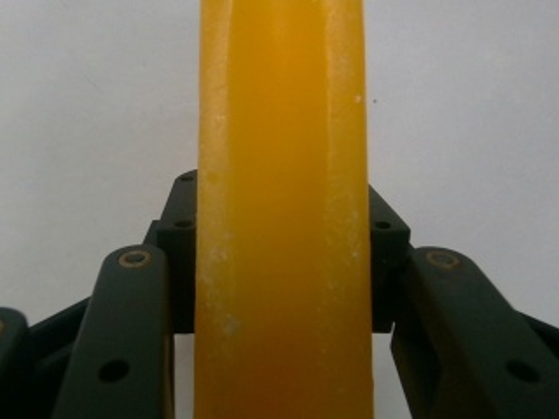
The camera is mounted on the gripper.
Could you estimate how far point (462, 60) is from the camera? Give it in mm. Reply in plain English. The distance from the camera to point (462, 60) is 159 millimeters.
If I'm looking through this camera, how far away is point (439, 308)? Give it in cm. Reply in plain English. Point (439, 308) sits 6.6 centimeters from the camera.
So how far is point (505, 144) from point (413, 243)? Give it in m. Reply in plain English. Measured in 3D, the distance from point (505, 144) to point (413, 243) is 0.056 meters.
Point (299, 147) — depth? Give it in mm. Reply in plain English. The depth of point (299, 147) is 74 millimeters.
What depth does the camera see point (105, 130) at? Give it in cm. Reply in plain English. The distance from the camera to point (105, 130) is 13.5 centimeters.
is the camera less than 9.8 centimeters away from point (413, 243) no
